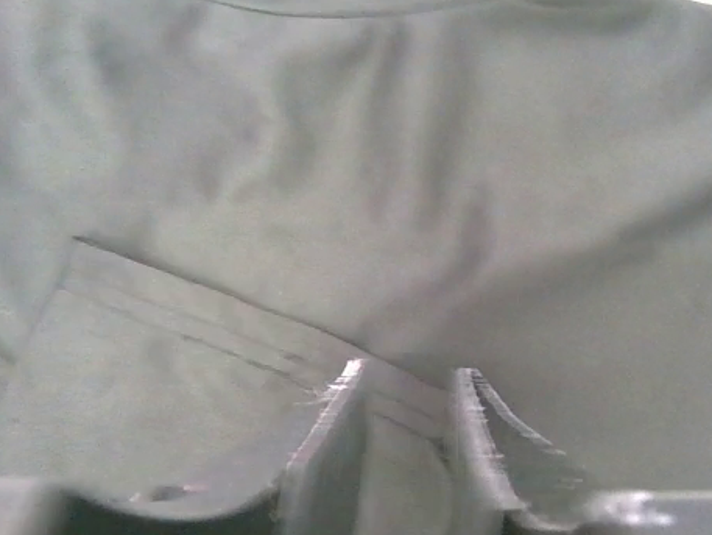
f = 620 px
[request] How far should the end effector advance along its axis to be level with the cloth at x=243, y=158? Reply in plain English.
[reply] In the pointing direction, the distance still to close between the jaws and the cloth at x=243, y=158 is 8.2 centimeters.
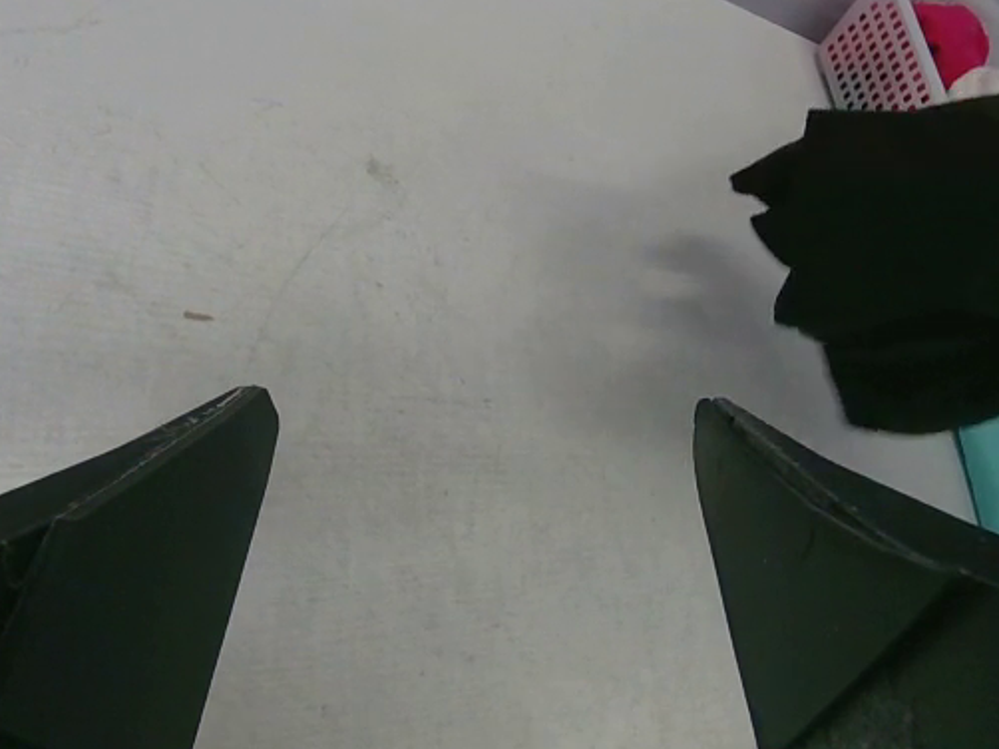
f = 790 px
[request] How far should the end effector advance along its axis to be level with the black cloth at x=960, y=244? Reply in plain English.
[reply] In the pointing direction, the distance still to close between the jaws and the black cloth at x=960, y=244 is 10.7 centimeters.
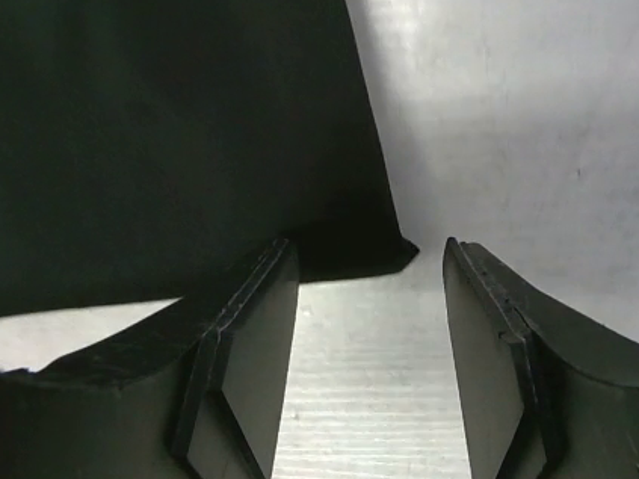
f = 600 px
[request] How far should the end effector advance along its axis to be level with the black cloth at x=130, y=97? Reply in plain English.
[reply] In the pointing direction, the distance still to close between the jaws and the black cloth at x=130, y=97 is 4.0 centimeters.
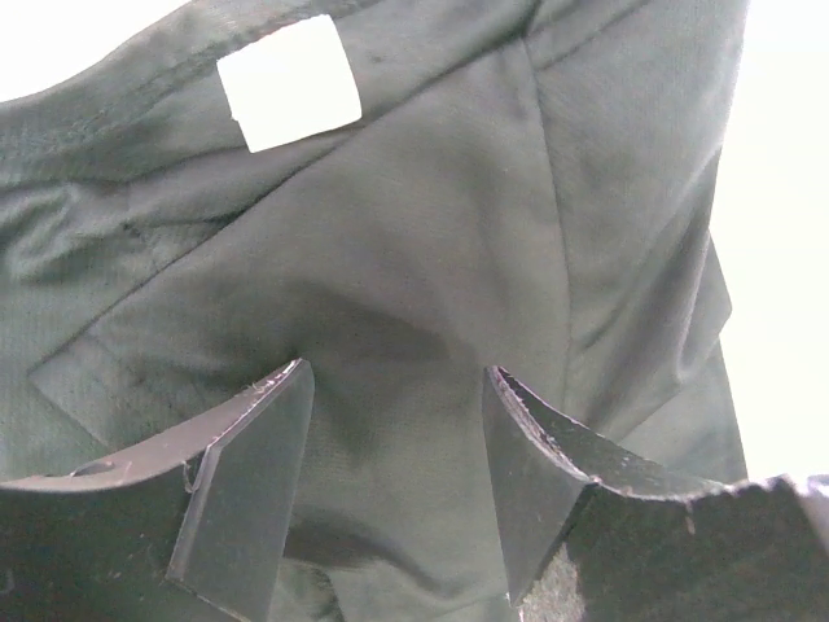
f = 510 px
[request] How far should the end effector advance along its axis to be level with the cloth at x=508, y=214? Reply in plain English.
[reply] In the pointing direction, the distance still to close between the jaws and the cloth at x=508, y=214 is 3.8 centimeters.
